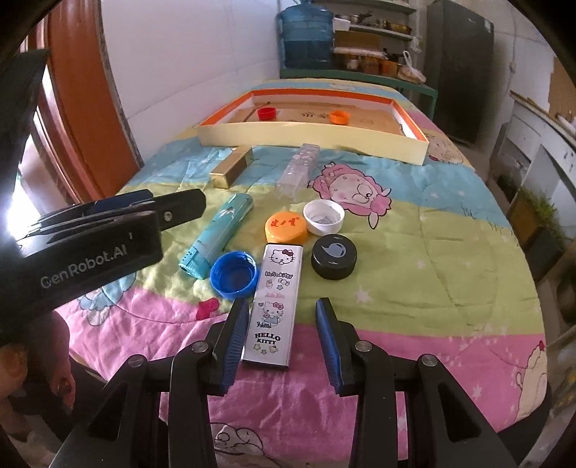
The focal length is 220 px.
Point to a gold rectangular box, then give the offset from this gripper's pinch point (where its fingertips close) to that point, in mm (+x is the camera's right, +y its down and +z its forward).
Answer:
(231, 168), offset (-54, -114, 78)

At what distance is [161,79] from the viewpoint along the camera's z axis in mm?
258

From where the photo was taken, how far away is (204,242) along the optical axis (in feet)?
0.503

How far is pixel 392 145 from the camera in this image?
21.9 centimetres

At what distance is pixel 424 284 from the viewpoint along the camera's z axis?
13.0 centimetres

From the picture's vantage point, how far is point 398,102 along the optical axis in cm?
45.1

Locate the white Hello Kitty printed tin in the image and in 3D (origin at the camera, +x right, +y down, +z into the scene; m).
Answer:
(272, 306), at (-0.007, 0.033, 0.119)

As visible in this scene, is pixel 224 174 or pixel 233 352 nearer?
pixel 233 352

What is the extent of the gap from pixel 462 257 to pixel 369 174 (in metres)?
0.125

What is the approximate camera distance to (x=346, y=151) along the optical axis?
0.242 m

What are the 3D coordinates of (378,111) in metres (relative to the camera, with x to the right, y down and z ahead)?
(0.186, -0.264, 0.349)

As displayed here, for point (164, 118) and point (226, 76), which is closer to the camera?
point (164, 118)

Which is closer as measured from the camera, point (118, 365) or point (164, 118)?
point (118, 365)

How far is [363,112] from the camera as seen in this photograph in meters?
0.342

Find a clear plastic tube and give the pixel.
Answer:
(296, 172)

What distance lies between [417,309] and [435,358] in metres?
0.063

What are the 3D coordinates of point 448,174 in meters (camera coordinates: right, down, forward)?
(0.210, -0.092, 0.217)

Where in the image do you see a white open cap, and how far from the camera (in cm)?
[323, 216], 16.6 cm

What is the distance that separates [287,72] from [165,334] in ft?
3.894

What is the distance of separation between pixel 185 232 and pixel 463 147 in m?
2.427

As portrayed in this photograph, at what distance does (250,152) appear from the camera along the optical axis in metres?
0.232

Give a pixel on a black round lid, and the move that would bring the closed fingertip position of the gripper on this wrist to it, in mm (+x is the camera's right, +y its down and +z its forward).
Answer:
(333,256), offset (30, -30, 7)

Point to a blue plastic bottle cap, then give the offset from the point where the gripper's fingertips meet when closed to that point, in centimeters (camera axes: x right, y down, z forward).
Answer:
[235, 275], offset (-3.3, -1.8, 1.1)
